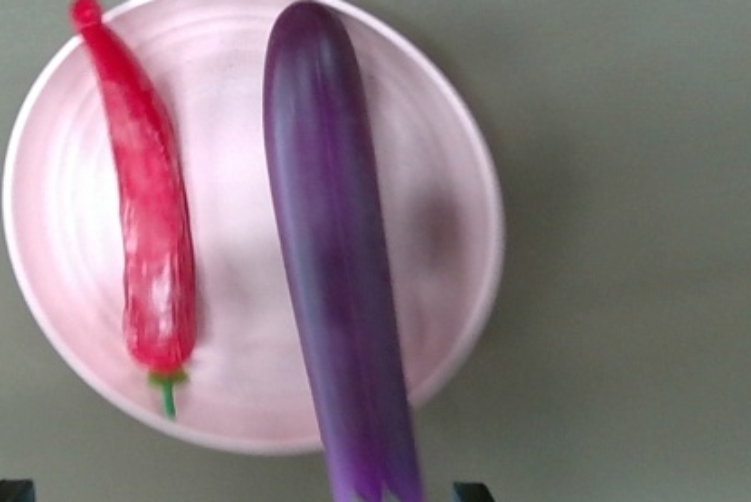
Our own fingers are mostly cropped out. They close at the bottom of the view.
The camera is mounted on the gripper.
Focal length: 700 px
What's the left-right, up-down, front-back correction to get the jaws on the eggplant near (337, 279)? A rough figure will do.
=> 26 millimeters to the right, 39 millimeters up, 79 millimeters forward
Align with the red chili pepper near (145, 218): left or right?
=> left
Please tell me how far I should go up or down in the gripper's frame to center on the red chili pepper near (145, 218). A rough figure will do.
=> 57 millimeters up
